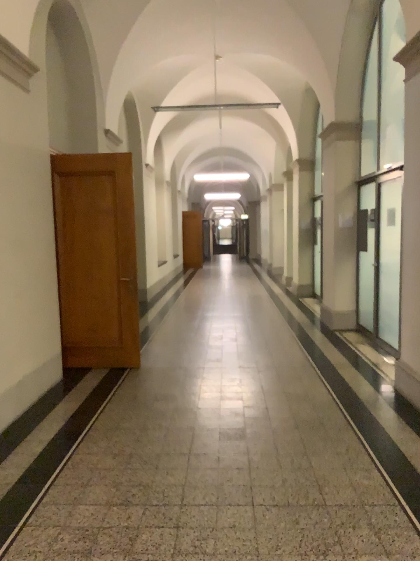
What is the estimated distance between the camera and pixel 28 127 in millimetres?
4145

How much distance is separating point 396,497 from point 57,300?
3564 mm

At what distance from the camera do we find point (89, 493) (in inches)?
108

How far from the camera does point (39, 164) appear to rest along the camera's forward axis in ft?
14.6

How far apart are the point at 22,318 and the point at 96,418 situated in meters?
1.06

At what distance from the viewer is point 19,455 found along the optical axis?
10.5 feet

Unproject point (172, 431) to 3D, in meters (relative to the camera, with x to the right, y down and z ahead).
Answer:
(-0.29, 1.15, 3.54)

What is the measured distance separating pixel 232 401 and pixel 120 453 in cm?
123

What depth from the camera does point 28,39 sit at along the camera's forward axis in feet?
13.4

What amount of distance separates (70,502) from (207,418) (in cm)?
136

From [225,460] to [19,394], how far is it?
188 cm

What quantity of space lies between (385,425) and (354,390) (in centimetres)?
80

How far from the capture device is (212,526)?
2.44m

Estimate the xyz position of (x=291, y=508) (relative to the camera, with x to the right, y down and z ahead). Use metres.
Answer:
(0.44, 1.25, 2.57)

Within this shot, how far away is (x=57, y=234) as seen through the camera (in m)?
4.82

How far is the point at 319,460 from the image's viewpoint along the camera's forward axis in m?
3.08

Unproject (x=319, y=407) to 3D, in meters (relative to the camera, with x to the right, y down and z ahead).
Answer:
(0.92, 1.08, 3.96)

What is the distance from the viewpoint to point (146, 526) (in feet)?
8.02
